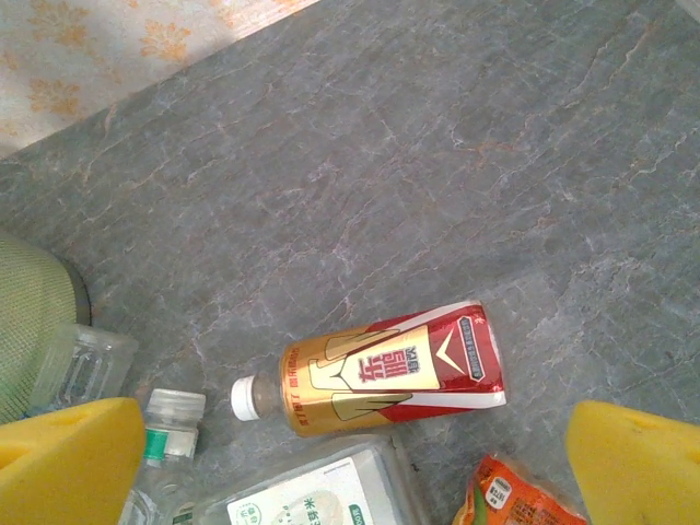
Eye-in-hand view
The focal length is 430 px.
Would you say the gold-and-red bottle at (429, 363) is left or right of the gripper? The lateral correction needed for the gold-and-red bottle at (429, 363) is to the right.
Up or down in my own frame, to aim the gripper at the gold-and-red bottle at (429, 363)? In the gripper's own frame, pointing straight at the gold-and-red bottle at (429, 363) requires the gripper to move down.
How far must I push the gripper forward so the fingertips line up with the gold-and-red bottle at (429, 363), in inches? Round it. The approach depth from the fingertips to the gold-and-red bottle at (429, 363) is about 5 inches.
